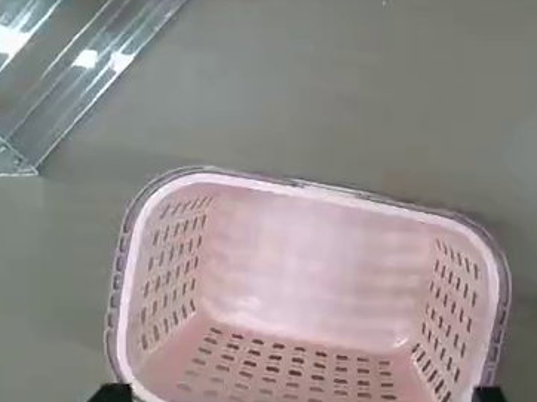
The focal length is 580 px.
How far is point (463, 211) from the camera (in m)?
0.605
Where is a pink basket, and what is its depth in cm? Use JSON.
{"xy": [301, 310], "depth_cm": 61.1}
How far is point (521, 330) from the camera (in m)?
0.620
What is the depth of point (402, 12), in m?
0.582
